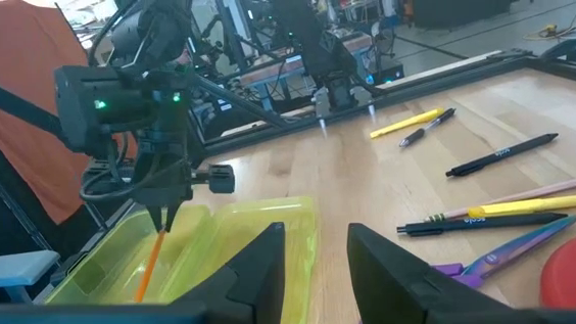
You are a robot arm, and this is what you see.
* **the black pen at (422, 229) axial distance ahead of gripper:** 20.4 centimetres
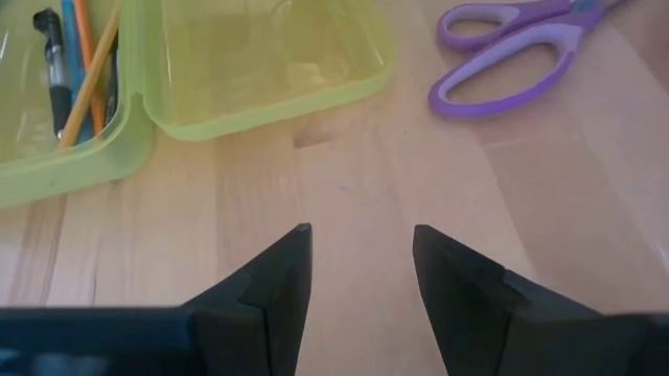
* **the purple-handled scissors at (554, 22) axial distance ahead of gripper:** 10.6 centimetres
